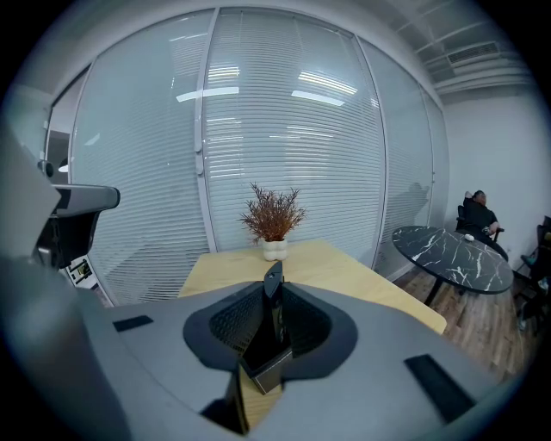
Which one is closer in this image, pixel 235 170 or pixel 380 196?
pixel 235 170

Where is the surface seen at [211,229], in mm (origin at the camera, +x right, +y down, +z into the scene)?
(-291, 48, 550)

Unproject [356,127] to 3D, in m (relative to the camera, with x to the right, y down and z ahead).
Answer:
(0.475, -0.540, 0.595)

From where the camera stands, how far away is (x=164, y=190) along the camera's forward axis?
484 mm

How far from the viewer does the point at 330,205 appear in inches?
26.56

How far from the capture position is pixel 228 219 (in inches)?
22.85

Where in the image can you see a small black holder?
[265, 373]

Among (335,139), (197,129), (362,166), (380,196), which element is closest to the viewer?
(197,129)

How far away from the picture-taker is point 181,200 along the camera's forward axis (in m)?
0.513

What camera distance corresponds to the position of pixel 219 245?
23.44 inches

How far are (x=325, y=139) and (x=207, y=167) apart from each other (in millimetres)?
585

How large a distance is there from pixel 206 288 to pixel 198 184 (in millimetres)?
404

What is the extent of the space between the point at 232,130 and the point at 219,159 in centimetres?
14.3

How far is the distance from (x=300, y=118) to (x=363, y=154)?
43.5cm

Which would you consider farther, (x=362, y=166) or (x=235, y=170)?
(x=362, y=166)

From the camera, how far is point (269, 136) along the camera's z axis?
20.94 inches

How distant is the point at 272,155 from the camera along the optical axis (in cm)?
55.5

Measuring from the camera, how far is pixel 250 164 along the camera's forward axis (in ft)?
1.786
